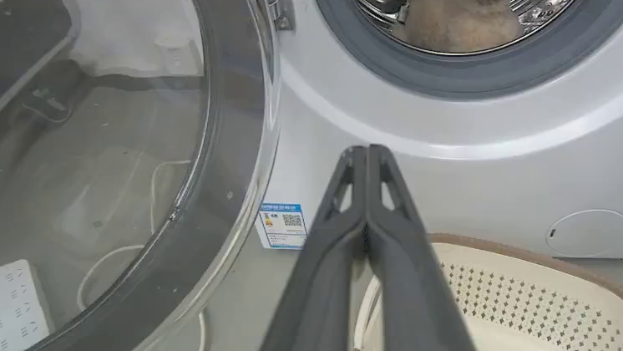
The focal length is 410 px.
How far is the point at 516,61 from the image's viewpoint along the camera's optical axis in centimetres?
42.8

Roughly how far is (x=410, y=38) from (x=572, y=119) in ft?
1.032

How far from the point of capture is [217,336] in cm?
64.6

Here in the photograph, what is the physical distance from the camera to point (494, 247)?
0.491 m

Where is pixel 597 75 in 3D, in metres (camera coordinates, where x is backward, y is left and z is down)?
(-0.398, -0.312, -0.107)

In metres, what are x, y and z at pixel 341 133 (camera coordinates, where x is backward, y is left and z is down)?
(-0.501, -0.036, -0.052)

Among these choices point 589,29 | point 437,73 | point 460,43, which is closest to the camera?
point 589,29

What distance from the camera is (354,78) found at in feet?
1.531

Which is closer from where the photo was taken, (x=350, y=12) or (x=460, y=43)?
(x=350, y=12)

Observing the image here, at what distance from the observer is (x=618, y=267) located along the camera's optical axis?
23.32 inches

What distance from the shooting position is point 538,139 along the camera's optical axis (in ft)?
1.511

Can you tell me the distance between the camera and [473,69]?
17.78 inches

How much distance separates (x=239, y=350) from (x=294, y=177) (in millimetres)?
261

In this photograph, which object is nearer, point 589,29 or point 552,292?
point 589,29

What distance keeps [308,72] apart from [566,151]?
0.325 metres

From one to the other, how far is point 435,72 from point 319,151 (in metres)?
0.178

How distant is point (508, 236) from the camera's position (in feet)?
1.897
